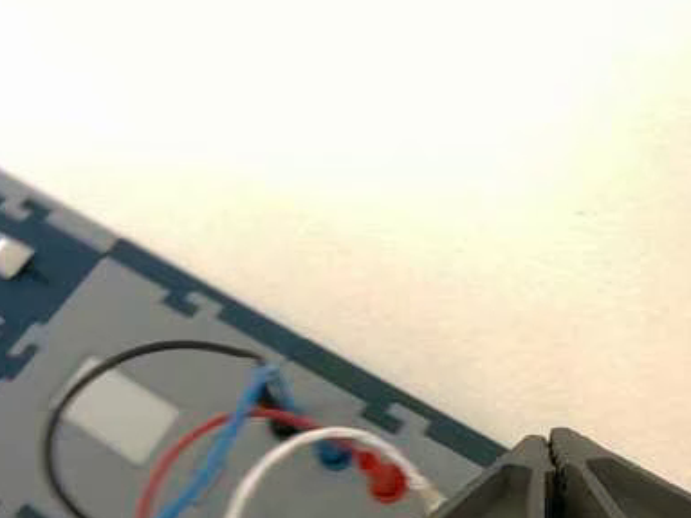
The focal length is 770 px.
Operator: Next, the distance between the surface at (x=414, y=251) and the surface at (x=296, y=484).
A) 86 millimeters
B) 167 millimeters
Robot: B) 167 millimeters
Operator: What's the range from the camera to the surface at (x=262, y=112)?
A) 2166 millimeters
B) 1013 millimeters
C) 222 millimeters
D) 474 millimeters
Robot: D) 474 millimeters
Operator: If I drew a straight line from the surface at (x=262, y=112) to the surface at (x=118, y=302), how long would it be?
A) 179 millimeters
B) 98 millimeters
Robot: A) 179 millimeters
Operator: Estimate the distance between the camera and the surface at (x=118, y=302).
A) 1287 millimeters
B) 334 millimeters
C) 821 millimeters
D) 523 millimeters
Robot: B) 334 millimeters
